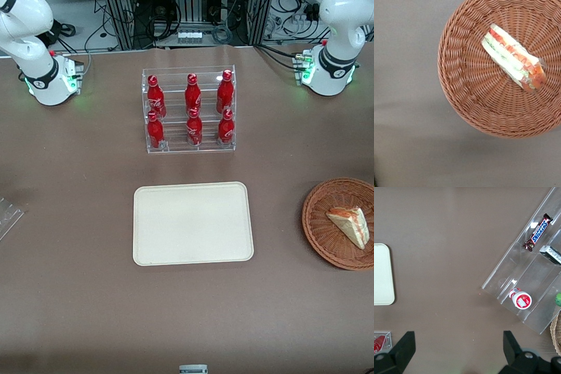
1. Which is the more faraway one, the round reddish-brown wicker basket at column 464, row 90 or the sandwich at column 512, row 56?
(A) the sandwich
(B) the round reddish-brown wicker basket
(B)
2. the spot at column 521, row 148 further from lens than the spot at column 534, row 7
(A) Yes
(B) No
(A)
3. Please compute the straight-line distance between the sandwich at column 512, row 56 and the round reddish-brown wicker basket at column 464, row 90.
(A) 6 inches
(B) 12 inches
(A)
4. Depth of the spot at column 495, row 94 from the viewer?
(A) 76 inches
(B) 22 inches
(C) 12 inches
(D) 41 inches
(B)
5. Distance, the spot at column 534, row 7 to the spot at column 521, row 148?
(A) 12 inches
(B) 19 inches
(A)
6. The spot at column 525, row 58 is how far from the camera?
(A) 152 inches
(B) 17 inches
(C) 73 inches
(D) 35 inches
(B)
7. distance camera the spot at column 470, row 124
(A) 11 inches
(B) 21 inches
(B)
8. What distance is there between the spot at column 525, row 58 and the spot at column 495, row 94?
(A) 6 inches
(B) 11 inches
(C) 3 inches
(A)
